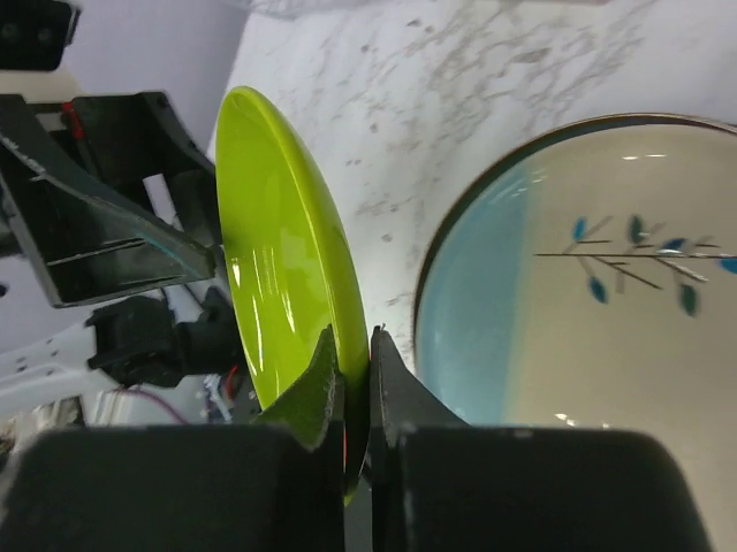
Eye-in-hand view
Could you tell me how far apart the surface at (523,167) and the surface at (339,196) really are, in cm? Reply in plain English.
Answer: The Euclidean distance from the surface at (523,167) to the surface at (339,196) measures 22.0 centimetres.
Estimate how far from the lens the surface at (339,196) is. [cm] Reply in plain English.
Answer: The depth of the surface at (339,196) is 43.3 centimetres.
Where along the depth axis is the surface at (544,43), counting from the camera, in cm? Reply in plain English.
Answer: The surface at (544,43) has a depth from the camera of 29.1 centimetres.
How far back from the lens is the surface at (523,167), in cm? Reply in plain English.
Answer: The distance between the lens and the surface at (523,167) is 24.4 centimetres.
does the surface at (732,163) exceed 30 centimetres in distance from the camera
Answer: No
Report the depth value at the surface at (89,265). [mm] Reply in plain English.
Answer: The depth of the surface at (89,265) is 223 millimetres.
